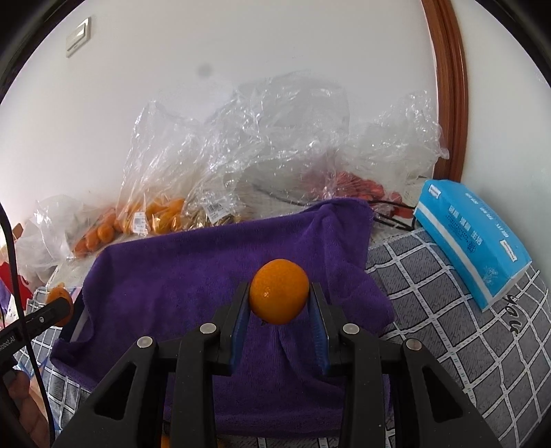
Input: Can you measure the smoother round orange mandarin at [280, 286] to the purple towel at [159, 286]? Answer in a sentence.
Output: Taking depth into account, the smoother round orange mandarin at [280, 286] and the purple towel at [159, 286] are 19.1 centimetres apart.
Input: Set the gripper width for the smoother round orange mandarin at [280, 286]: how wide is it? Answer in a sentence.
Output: In reality, the smoother round orange mandarin at [280, 286] is 3.0 centimetres wide.
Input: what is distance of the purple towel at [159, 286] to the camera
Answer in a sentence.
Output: The camera depth at the purple towel at [159, 286] is 22.1 centimetres.
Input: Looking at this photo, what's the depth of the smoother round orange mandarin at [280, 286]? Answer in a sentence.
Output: The z-distance from the camera to the smoother round orange mandarin at [280, 286] is 10.2 centimetres.
